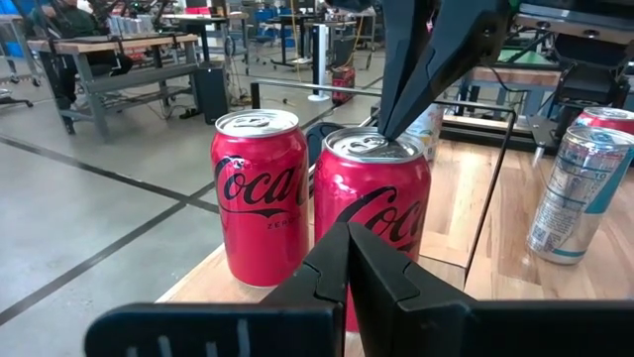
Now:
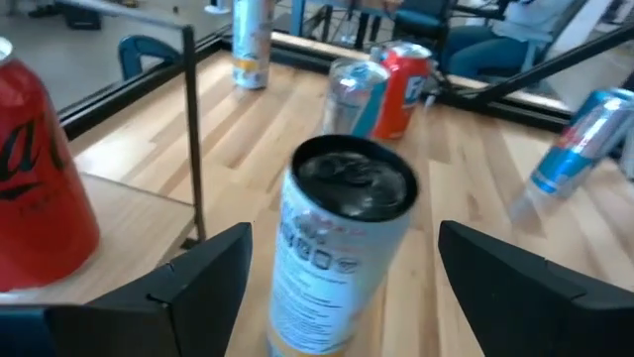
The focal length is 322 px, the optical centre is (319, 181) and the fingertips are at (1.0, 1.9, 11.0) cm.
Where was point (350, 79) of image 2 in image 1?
[595, 144]
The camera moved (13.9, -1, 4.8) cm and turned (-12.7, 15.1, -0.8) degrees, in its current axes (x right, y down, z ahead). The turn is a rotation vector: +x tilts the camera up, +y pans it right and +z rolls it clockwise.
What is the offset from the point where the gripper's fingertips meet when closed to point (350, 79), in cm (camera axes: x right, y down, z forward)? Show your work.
In image 1: (595, 144)
Lens distortion: small
With the camera's turn undone = (595, 144) rotated by (12.7, -15.1, 0.8) degrees = (482, 84)
Disparity in x = 482 - 350 = 132 px
Pixels from centre = 482 - 319 = 163 px
Depth = (focal length * move right - pixels from centre * move ahead) / disparity = (322 * 13.9 - 163 * 4.8) / 132 = (4475.8 - 782.4) / 132 = 3693.4 / 132 = 28.0 cm
Right of the camera = (x - centre x) * depth / focal length = (350 - 319) * 28.0 / 322 = 2.7 cm
Down from the camera = (y - centre y) * depth / focal length = (79 - 181) * 28.0 / 322 = -8.9 cm
From the fingertips = (right, down, depth) - fingertips = (2.7, -8.9, 28.0) - (1.0, 1.9, 11.0) = (1.7, -10.8, 17.0) cm
Between the fingers? no
